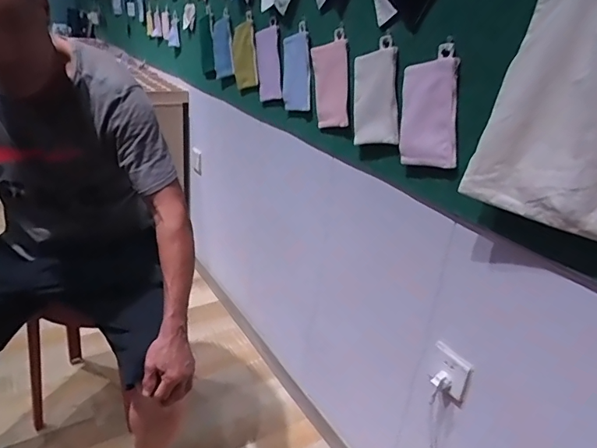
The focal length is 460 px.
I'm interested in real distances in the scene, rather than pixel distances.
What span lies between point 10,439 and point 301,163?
1.094 metres

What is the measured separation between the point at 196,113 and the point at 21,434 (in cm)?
115.8

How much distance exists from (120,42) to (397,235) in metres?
1.990

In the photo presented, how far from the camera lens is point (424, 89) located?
2.681ft

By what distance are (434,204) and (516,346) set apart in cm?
31.6

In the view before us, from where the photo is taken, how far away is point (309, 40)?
108.9cm

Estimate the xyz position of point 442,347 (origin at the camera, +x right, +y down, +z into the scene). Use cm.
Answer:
(28.2, 24.3, 89.9)

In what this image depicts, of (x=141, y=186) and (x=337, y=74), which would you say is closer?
(x=141, y=186)

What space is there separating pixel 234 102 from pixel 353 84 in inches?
22.53

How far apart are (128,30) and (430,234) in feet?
6.397

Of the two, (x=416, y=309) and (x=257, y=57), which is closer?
(x=416, y=309)

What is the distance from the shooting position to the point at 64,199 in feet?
3.160

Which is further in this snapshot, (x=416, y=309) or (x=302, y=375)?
(x=302, y=375)

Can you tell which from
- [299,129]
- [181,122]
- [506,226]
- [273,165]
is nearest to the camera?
[506,226]

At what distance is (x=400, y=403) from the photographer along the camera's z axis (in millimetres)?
1119

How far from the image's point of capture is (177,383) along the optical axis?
2.788 ft

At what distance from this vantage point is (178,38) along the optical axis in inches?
68.50

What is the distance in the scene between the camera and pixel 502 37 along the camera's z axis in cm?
70.2

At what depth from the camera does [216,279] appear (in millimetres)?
1838

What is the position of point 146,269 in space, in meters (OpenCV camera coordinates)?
(-0.325, 0.098, 0.980)

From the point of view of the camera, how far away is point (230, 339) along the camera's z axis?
167.4 centimetres

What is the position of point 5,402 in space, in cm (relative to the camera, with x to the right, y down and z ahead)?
(-83.5, 50.8, 130.6)

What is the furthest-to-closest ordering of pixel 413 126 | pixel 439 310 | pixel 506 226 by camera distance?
pixel 439 310, pixel 413 126, pixel 506 226
